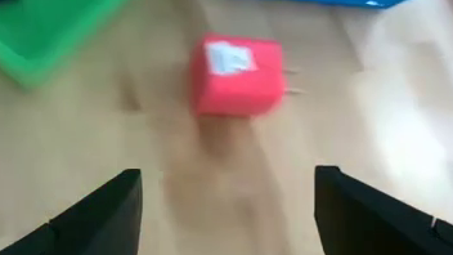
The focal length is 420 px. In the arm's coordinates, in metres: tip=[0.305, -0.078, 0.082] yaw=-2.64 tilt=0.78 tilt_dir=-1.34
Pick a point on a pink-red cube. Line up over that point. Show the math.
Pink-red cube: pixel (238, 74)
Spot straight below the gripper: (165, 233)
Error right in the image ≈ 0.026 m
Error up in the image ≈ 0.070 m
Image right, in the arm's axes = (cos(yaw), sin(yaw)) = (cos(-2.64), sin(-2.64)) = (-0.877, -0.481)
Image up, in the arm's axes = (-sin(yaw), cos(yaw)) = (0.481, -0.877)
Move = error right × image right + error up × image up = 0.026 × (-0.877, -0.481) + 0.070 × (0.481, -0.877) = (0.011, -0.074) m
Goal = tip + move = (0.305, -0.078) + (0.011, -0.074) = (0.316, -0.152) m
Distance to move = √(0.011² + (-0.074)²) = 0.075 m
Already lined up (within 0.02 m)? 0.075 ≥ 0.02, so no
